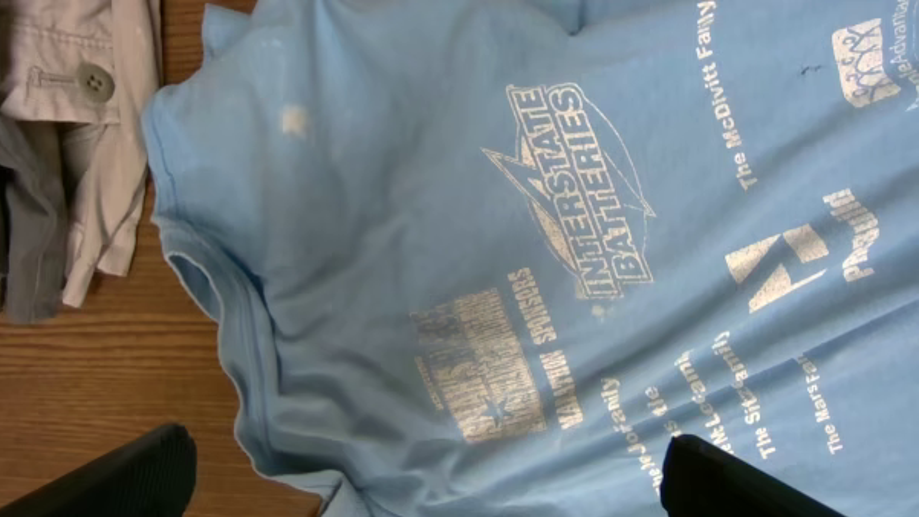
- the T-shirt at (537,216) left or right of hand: right
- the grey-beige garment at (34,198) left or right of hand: left
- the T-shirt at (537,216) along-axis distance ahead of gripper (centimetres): 17.2
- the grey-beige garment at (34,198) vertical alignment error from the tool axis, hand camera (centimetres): up: 0.4
